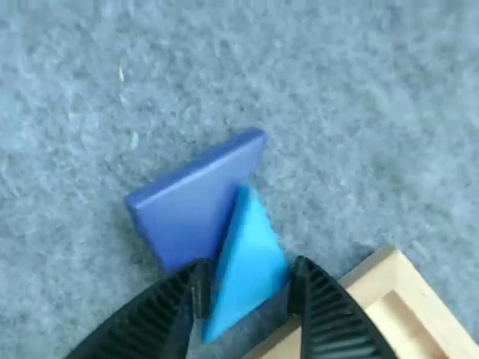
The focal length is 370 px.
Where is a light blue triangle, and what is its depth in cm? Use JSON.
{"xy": [242, 257], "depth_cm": 11.2}
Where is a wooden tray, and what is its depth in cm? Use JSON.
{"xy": [388, 264], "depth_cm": 11.5}
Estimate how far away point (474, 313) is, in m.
0.12
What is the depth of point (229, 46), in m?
0.12
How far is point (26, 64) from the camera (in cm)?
11.8
